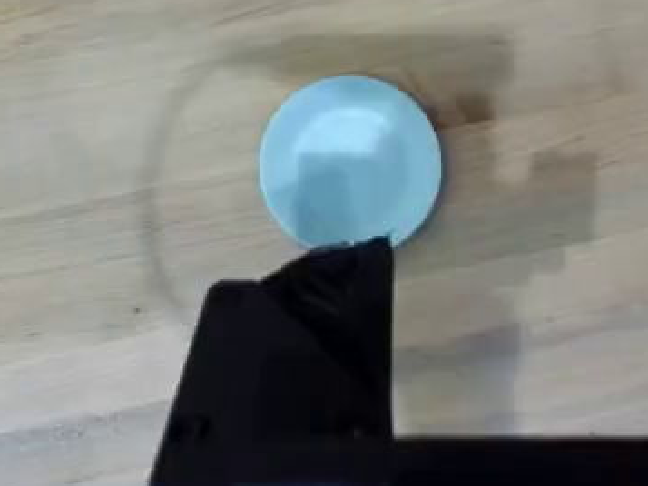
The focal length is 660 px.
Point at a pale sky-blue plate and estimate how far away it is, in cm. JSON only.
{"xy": [353, 169], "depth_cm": 42.2}
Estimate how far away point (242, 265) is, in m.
0.430
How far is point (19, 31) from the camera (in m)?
0.404
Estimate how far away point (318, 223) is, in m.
0.426
